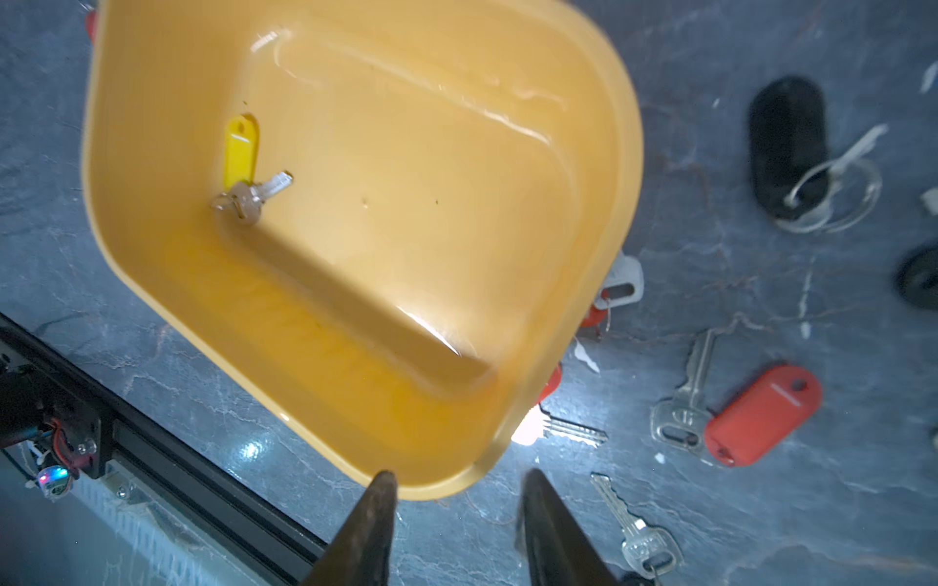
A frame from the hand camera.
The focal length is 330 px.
What movement along the gripper's own three axes takes its tips to the yellow tag at pixel (x=242, y=125)? Use a full sentence.

The arm brings its fingertips to the yellow tag at pixel (x=242, y=125) by translating the gripper 5.4 in to the left, 3.3 in up and 6.4 in forward.

The red-tagged key at pixel (x=779, y=401): left or right of the hand? Use a full sentence.

To line up with the red-tagged key at pixel (x=779, y=401), the gripper must shift right.

Along the direction of approach, how far does the red-tagged key at pixel (x=779, y=401) lie ahead of the tips? Use a full sentence.

The gripper's remaining advance to be level with the red-tagged key at pixel (x=779, y=401) is 1.6 in.

